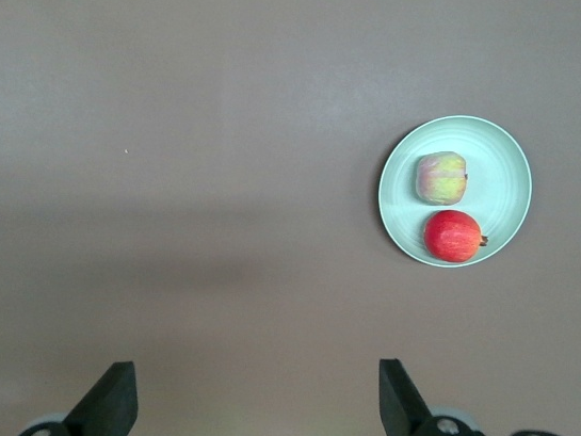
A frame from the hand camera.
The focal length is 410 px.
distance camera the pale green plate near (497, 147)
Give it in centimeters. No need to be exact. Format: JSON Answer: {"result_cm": 62}
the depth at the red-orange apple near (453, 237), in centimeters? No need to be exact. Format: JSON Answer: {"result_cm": 58}
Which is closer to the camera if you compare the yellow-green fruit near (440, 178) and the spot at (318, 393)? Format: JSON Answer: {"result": "yellow-green fruit near (440, 178)"}
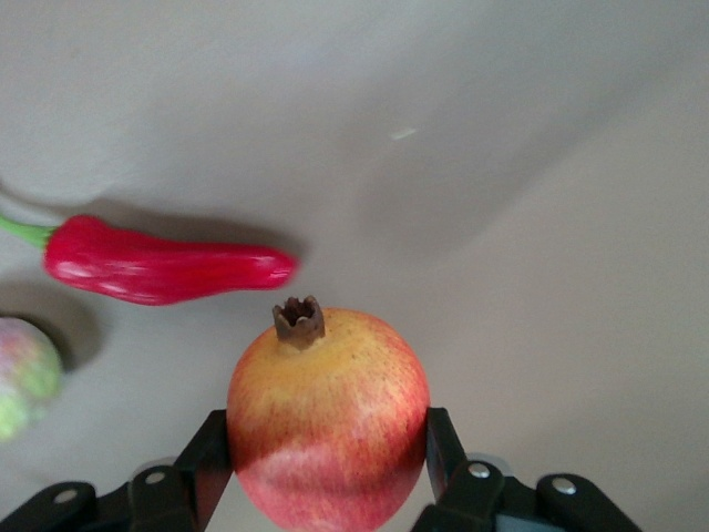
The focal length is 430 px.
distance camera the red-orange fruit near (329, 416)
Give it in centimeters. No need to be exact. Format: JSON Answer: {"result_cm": 13}
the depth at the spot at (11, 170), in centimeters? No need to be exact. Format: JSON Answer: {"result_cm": 23}
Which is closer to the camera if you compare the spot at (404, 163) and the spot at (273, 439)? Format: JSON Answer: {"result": "spot at (273, 439)"}
